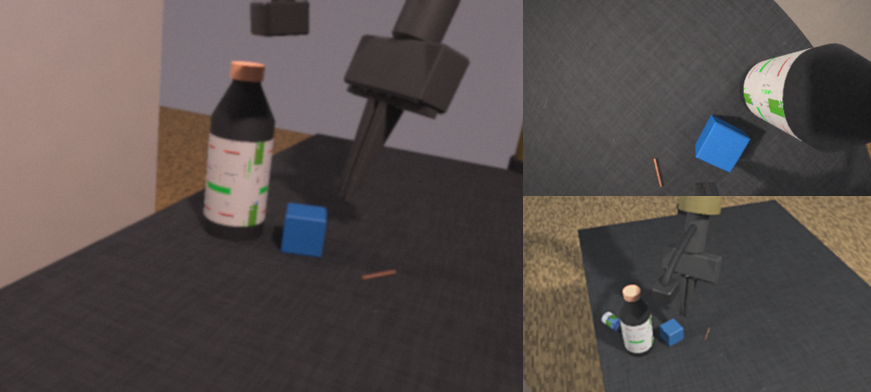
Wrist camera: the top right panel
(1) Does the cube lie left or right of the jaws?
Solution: right
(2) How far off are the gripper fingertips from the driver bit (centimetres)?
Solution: roughly 7.1 cm
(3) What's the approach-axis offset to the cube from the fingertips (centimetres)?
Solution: roughly 2.5 cm
